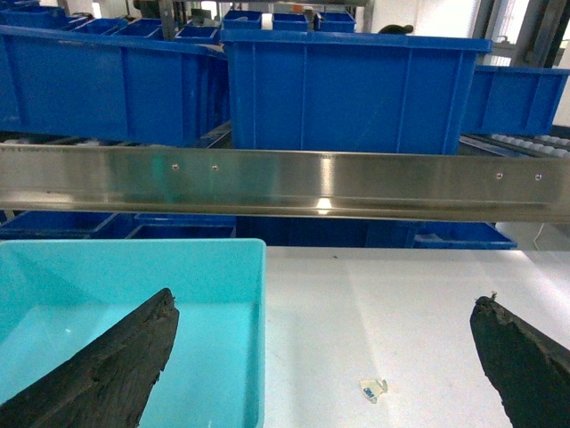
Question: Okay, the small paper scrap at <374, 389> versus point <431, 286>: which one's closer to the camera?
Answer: It's the small paper scrap at <374, 389>.

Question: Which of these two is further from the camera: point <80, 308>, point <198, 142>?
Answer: Looks like point <198, 142>.

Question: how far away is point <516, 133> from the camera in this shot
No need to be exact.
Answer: It's 36 inches away.

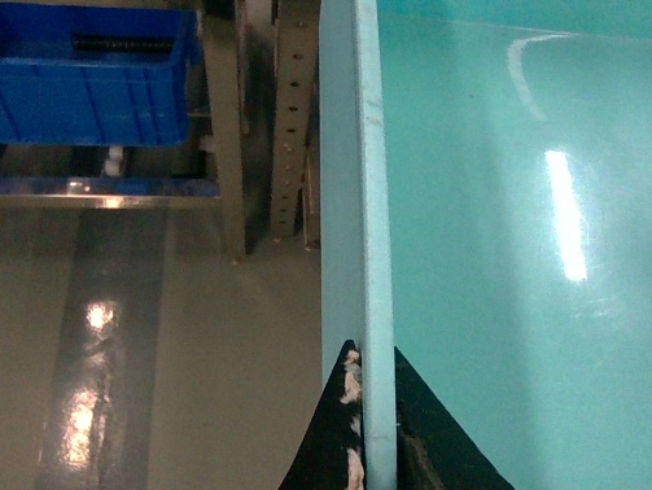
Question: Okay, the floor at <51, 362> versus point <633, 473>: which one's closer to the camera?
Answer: It's point <633, 473>.

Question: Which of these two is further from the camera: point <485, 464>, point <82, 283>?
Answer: Looks like point <82, 283>.

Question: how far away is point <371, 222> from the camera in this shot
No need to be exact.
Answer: It's 3 inches away.

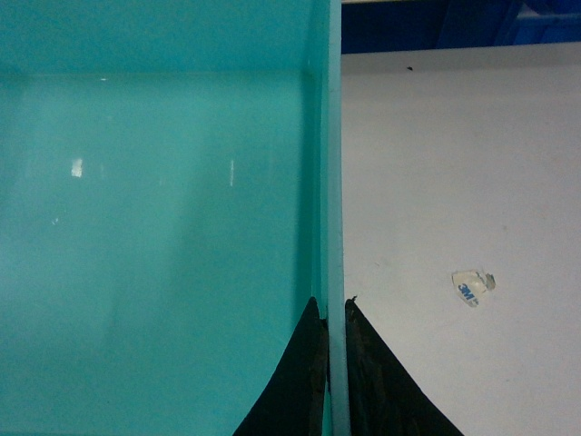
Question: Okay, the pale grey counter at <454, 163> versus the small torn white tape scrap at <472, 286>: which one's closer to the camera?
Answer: It's the small torn white tape scrap.

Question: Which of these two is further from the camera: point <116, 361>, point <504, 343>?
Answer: Looks like point <504, 343>.

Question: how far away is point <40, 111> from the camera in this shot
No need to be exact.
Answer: It's 9 inches away.

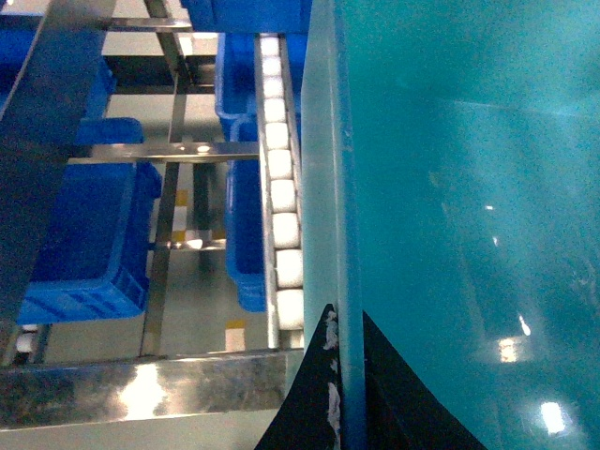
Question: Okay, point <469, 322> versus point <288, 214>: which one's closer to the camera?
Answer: It's point <469, 322>.

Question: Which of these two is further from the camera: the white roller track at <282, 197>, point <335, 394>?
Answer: Looks like the white roller track at <282, 197>.

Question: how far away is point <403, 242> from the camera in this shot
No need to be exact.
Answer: It's 8 inches away.

